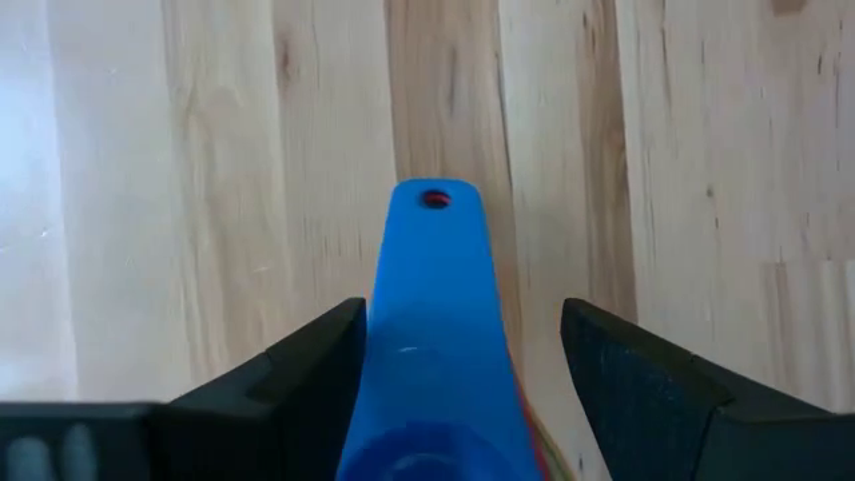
What distance is the stacked measuring cups at x=441, y=349 from the robot's fingertips?

The fingertips are 1.4 centimetres from the stacked measuring cups at x=441, y=349.

